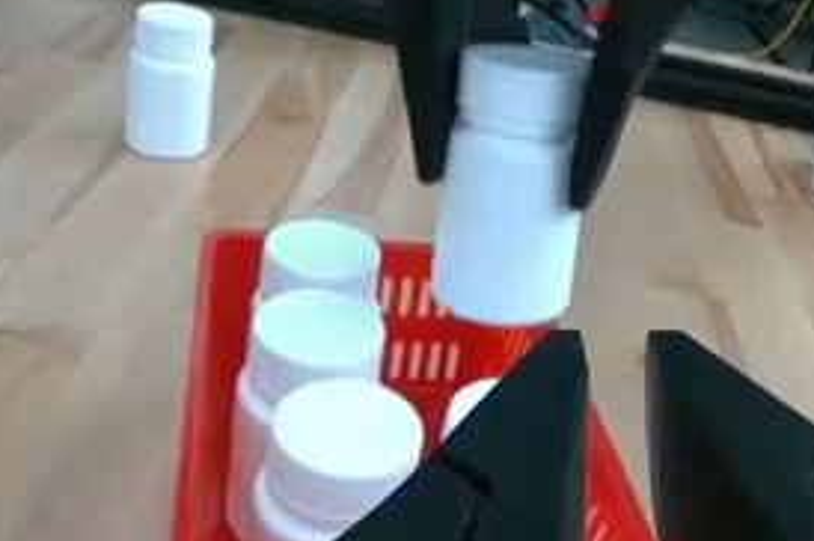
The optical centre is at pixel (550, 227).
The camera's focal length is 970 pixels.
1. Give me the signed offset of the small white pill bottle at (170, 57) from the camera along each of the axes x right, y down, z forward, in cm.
(-18.3, -8.1, 47.5)
